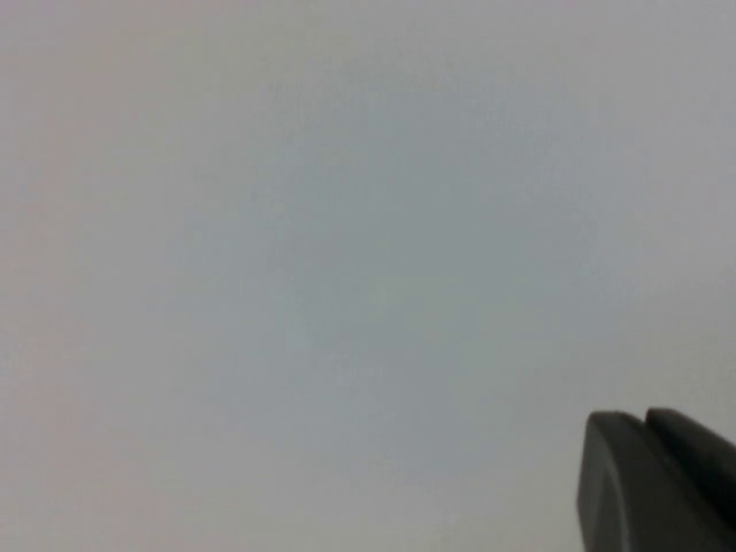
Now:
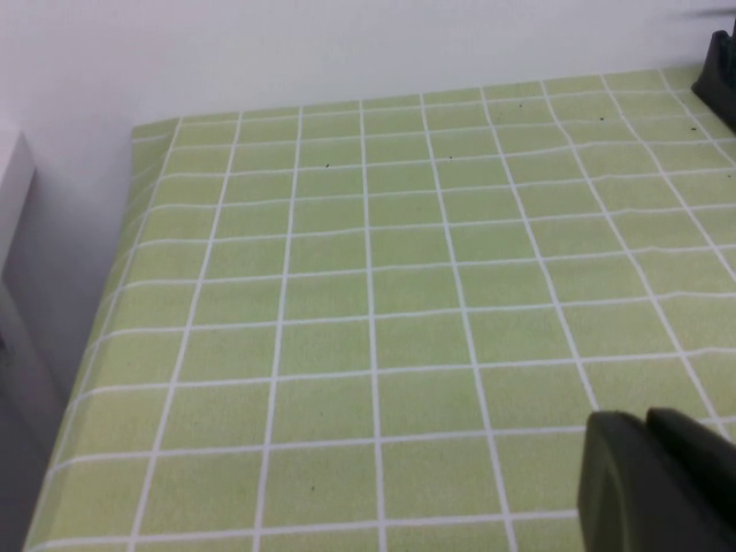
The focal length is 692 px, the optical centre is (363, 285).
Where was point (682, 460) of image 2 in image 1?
on the gripper
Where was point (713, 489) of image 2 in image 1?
on the gripper
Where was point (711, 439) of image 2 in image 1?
on the gripper
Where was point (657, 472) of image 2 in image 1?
on the gripper
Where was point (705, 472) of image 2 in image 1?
on the gripper
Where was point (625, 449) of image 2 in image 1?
on the gripper
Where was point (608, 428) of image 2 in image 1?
on the gripper
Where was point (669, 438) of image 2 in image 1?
on the gripper
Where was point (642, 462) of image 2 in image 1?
on the gripper
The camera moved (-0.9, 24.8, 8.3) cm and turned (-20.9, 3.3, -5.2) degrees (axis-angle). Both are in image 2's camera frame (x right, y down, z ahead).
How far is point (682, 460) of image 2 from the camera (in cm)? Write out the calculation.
Same point in image 1: it moves with the camera, so can't triangulate
Estimated depth ≈ 9.4 cm
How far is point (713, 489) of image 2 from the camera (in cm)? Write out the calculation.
Same point in image 1: it moves with the camera, so can't triangulate
Estimated depth ≈ 8.8 cm
